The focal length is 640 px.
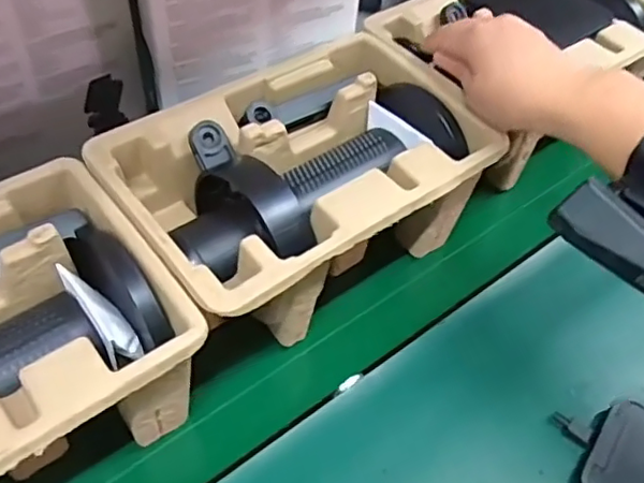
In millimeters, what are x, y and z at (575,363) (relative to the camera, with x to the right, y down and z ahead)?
(170, 82, 427)

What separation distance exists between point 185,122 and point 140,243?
0.100 m

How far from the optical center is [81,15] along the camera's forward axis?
0.395m

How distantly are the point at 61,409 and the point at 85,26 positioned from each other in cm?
25.0

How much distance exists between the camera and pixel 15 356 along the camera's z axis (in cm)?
31.2

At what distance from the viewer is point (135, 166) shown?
0.386 metres

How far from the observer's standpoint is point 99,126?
0.458m

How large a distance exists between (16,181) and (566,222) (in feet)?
0.981

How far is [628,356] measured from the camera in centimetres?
43.1

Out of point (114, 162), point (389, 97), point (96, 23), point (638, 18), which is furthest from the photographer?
point (638, 18)

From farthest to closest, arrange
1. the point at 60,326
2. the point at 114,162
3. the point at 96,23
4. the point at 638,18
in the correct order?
the point at 638,18 → the point at 96,23 → the point at 114,162 → the point at 60,326

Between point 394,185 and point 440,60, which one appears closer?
point 394,185

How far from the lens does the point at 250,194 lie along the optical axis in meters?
0.360

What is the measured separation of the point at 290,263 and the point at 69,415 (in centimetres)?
12.5

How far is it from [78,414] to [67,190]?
0.475ft

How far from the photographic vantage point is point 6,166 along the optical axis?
43.1cm

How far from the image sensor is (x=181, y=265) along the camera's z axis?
1.052ft

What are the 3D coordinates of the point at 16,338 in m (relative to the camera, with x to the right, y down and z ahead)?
(-0.154, 0.049, 0.320)

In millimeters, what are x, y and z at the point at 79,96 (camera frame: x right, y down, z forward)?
(-165, -99, 434)

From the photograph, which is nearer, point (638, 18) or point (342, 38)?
point (342, 38)

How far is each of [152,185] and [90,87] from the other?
0.097 meters

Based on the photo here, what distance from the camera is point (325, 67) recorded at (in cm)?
45.2

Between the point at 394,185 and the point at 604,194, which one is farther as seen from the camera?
the point at 394,185
